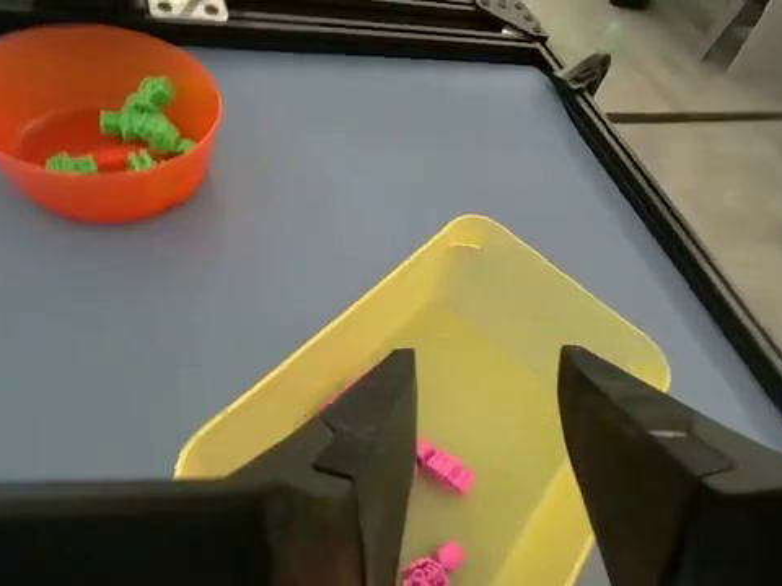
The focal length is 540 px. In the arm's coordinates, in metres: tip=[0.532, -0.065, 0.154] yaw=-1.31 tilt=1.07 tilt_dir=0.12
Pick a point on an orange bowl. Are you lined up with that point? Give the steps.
Orange bowl: pixel (51, 74)
Going straight down, the gripper lands at: (368, 560)
Error right in the image ≈ -0.208 m
Error up in the image ≈ 0.228 m
Image right, in the arm's axes = (cos(yaw), sin(yaw)) = (cos(-1.31), sin(-1.31)) = (0.258, -0.966)
Image up, in the arm's axes = (-sin(yaw), cos(yaw)) = (0.966, 0.258)
Move = error right × image right + error up × image up = -0.208 × (0.258, -0.966) + 0.228 × (0.966, 0.258) = (0.167, 0.260) m
New position = tip + move = (0.532, -0.065) + (0.167, 0.260) = (0.699, 0.195) m
Length of the move = √(0.167² + 0.260²) = 0.309 m
Lined up (within 0.02 m)? 0.309 ≥ 0.02, so no
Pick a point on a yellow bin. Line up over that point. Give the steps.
Yellow bin: pixel (478, 303)
Going straight down, the gripper lands at: (368, 560)
Error right in the image ≈ 0.046 m
Error up in the image ≈ 0.130 m
Image right, in the arm's axes = (cos(yaw), sin(yaw)) = (cos(-1.31), sin(-1.31)) = (0.258, -0.966)
Image up, in the arm's axes = (-sin(yaw), cos(yaw)) = (0.966, 0.258)
Move = error right × image right + error up × image up = 0.046 × (0.258, -0.966) + 0.130 × (0.966, 0.258) = (0.137, -0.011) m
New position = tip + move = (0.532, -0.065) + (0.137, -0.011) = (0.669, -0.076) m
Length of the move = √(0.137² + (-0.011)²) = 0.137 m
Lined up already (within 0.02 m)? 0.137 ≥ 0.02, so no
